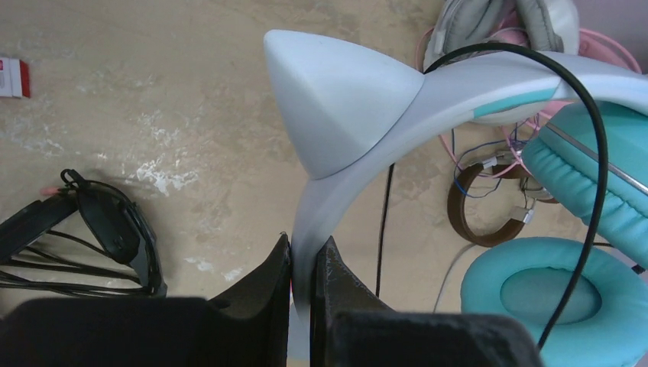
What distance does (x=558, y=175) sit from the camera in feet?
0.387

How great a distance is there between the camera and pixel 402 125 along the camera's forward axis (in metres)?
0.094

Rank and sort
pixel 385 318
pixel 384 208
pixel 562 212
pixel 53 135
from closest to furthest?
pixel 385 318 < pixel 53 135 < pixel 384 208 < pixel 562 212

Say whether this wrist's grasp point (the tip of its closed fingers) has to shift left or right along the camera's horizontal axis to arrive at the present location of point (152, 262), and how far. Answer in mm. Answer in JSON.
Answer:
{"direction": "left", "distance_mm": 183}

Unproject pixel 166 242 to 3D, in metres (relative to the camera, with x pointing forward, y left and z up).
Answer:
(0.398, 0.197, -0.068)

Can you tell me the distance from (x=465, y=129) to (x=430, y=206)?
0.463ft

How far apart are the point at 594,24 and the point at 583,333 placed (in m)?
0.610

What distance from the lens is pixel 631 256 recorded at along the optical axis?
0.362ft

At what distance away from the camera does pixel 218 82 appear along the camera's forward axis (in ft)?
1.329

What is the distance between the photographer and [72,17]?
35.0cm

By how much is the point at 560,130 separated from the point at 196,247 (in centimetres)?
39.7

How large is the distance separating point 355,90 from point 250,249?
37.4 centimetres

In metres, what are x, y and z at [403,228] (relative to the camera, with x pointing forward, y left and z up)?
(0.515, -0.117, -0.065)

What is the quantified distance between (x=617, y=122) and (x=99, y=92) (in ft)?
1.451

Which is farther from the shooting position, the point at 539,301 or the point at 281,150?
the point at 281,150

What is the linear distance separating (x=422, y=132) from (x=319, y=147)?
0.101 ft

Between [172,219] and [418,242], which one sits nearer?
[172,219]

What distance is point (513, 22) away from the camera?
44.2 centimetres

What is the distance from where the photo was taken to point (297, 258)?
0.113 metres

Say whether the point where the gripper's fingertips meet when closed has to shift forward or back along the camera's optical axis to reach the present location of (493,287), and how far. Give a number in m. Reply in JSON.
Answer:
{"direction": "forward", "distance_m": 0.031}

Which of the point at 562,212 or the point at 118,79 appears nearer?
the point at 118,79

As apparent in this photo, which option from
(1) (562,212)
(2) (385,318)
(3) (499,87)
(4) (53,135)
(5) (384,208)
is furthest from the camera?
(1) (562,212)

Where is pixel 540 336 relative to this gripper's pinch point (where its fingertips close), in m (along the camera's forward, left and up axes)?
(0.004, -0.107, -0.045)

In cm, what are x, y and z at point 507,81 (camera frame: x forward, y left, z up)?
(9.0, -5.0, 2.9)

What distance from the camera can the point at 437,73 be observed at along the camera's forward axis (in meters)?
0.101

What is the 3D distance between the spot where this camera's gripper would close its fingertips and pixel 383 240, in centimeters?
37.0

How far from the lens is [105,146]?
1.208 feet
